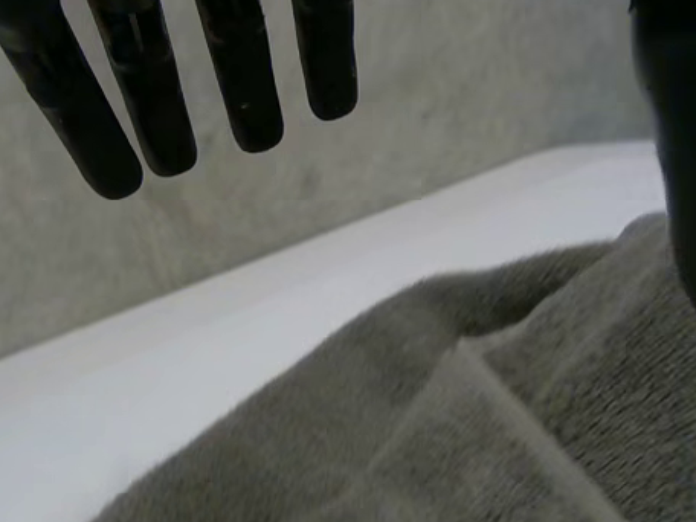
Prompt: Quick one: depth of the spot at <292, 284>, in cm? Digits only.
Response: 58.6

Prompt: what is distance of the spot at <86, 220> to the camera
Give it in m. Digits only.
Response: 0.611

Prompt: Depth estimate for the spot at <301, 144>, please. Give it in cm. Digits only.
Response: 73.5

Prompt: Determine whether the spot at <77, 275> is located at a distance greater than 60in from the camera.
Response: no

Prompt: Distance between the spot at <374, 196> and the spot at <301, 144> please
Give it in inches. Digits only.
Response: 5.0

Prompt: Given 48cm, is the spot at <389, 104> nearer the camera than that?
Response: no

